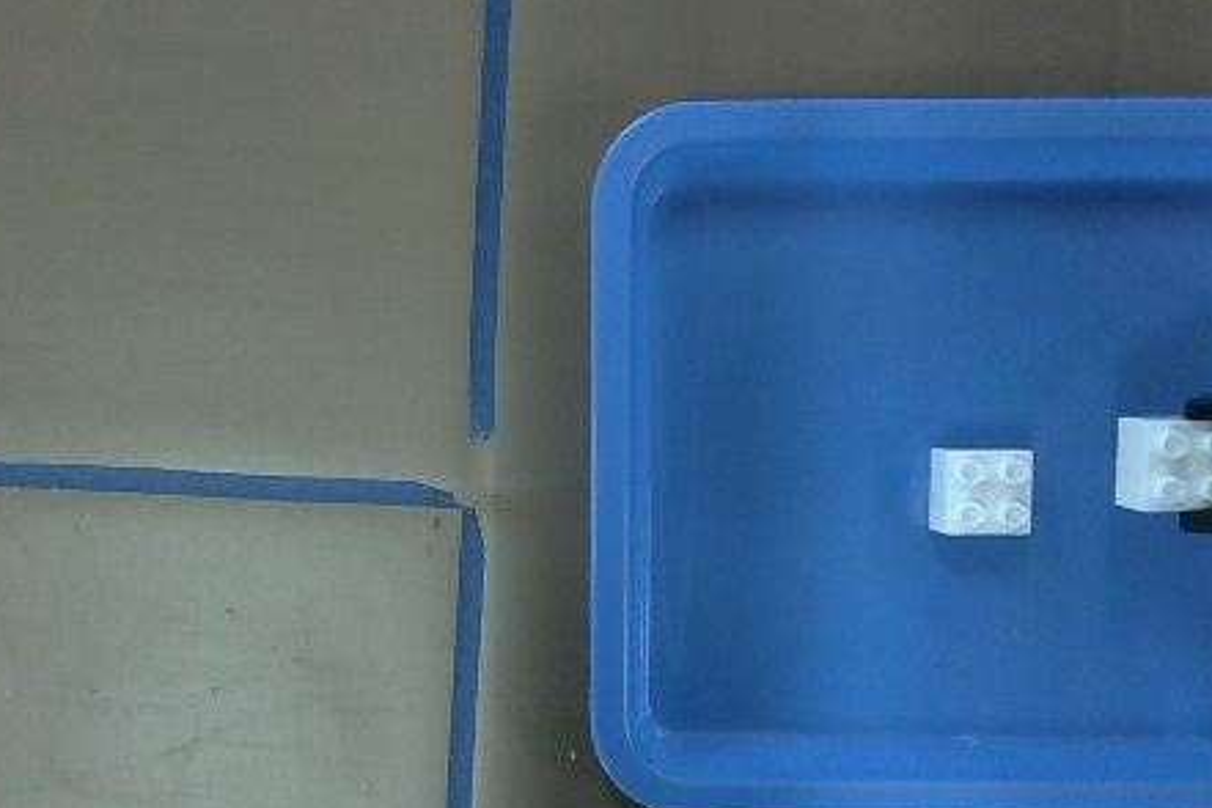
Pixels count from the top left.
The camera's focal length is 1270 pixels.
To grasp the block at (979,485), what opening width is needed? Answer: The block at (979,485): about 0.037 metres.
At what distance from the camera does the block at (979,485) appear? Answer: Somewhere near 0.477 metres.
